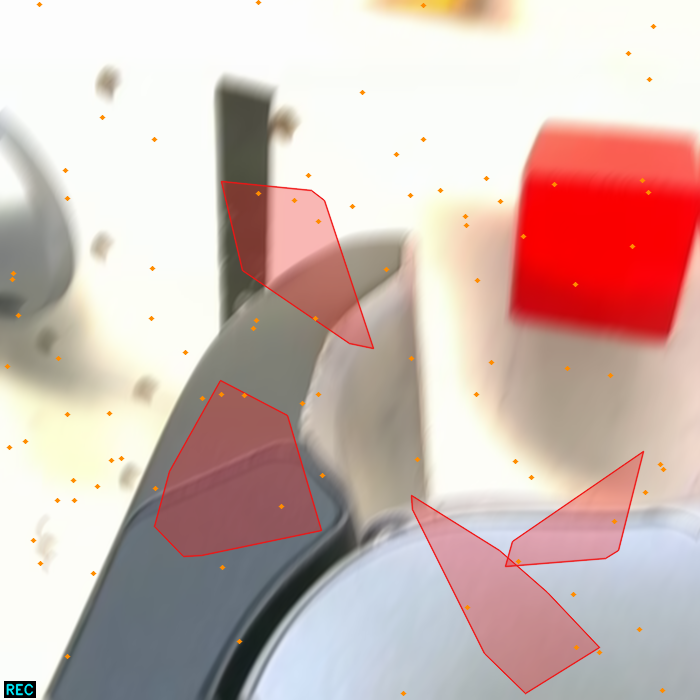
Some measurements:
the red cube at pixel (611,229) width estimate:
3.9 cm
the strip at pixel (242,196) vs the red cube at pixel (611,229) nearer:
The red cube
